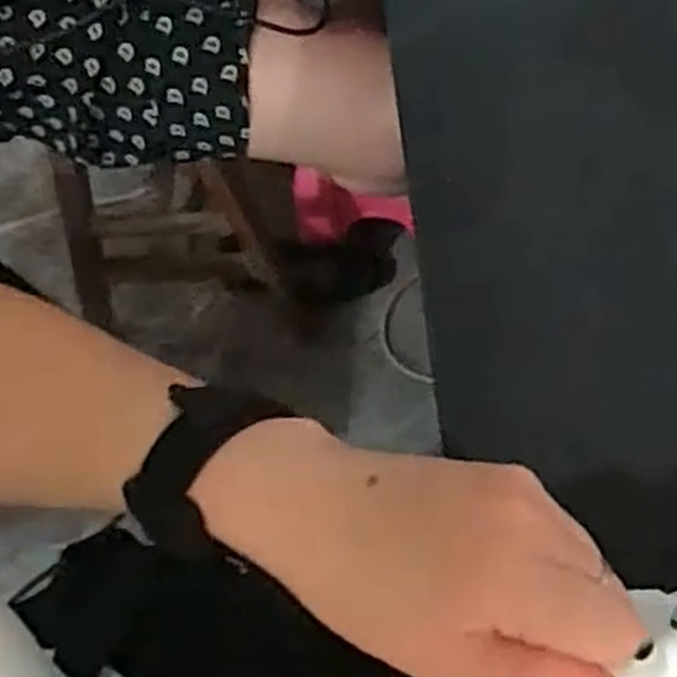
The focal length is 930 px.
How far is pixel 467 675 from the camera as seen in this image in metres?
0.287

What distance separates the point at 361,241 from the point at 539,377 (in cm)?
85.7

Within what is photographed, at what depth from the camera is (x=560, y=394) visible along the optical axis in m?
0.466

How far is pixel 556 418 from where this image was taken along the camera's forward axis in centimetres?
46.3

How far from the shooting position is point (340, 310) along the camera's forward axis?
133.3cm

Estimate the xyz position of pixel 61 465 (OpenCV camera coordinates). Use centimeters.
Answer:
(-10.4, 4.8, 39.4)

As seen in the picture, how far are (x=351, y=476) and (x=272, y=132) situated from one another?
20.58 inches

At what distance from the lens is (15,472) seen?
0.395m

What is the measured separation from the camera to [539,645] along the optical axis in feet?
0.897

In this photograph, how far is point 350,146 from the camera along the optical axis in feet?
2.546

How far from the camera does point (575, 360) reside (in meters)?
0.466

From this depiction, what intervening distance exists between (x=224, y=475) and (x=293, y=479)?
2.4 centimetres

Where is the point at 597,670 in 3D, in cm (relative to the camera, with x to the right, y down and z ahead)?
(7.6, 9.6, 26.8)

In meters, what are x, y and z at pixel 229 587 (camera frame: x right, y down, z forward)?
(-0.056, 0.138, 0.555)

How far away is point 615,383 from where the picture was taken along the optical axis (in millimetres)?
458
